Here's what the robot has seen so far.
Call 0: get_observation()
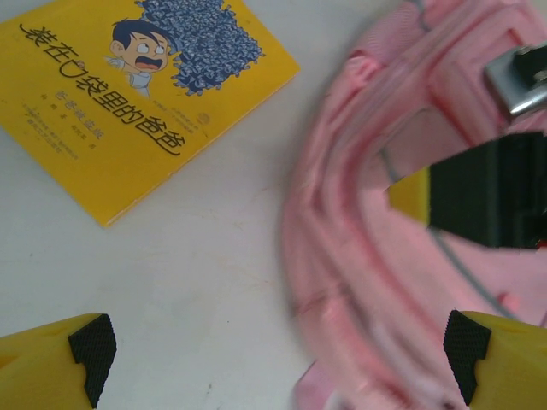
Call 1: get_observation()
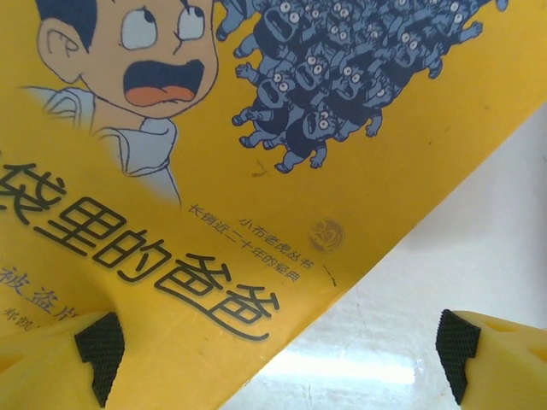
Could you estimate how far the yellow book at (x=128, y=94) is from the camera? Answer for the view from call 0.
23.8 cm or so.
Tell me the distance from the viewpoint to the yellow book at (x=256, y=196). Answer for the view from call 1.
I'd say 9.2 cm.
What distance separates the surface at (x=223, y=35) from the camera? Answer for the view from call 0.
The depth is 27.8 cm.
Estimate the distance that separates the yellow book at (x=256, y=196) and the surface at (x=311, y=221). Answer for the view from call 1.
It comes to 1.7 cm.
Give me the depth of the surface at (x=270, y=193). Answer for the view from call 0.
I'd estimate 27.7 cm.
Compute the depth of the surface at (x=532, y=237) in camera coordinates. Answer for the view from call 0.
About 18.8 cm from the camera.
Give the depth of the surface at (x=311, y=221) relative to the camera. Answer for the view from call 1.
About 9.5 cm.
